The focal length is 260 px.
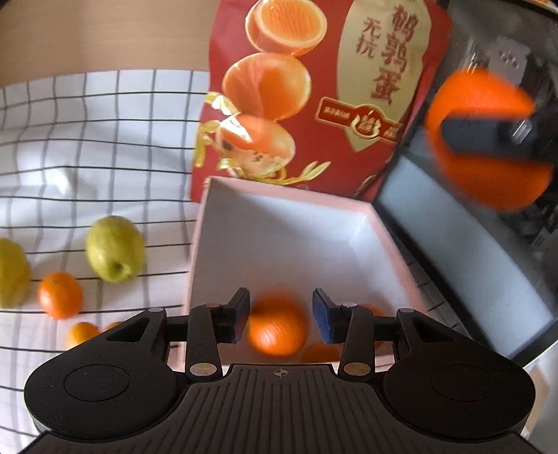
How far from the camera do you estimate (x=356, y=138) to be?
0.878ft

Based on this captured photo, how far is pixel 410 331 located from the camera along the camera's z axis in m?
0.073

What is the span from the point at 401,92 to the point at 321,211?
0.560 ft

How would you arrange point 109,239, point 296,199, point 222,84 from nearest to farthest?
point 109,239 < point 222,84 < point 296,199

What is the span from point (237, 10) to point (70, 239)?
29.5 centimetres

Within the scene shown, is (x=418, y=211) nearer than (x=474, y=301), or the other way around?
(x=474, y=301)

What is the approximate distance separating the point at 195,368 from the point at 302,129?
24.2 cm

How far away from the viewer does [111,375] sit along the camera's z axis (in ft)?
0.160

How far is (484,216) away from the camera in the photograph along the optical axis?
249mm

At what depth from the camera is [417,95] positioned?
0.848ft

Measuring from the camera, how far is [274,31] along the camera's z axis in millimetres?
192

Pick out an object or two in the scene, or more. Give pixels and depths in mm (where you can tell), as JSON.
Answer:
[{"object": "open pink box", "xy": [378, 224], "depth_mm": 279}, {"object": "checked cloth", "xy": [87, 157], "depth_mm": 232}, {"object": "green fruit", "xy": [115, 248], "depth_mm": 183}, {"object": "red snack bag", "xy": [314, 87], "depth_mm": 227}, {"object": "small mandarin", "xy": [277, 328]}]

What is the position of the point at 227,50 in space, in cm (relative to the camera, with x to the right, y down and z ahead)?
(-5.0, -17.4, 20.6)

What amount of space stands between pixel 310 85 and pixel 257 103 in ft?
0.181

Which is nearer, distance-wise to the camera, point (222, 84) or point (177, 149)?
point (222, 84)

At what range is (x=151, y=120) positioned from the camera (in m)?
0.282

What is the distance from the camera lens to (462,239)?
0.850ft

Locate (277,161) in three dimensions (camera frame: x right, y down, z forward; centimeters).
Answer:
(-0.2, -7.4, 27.1)
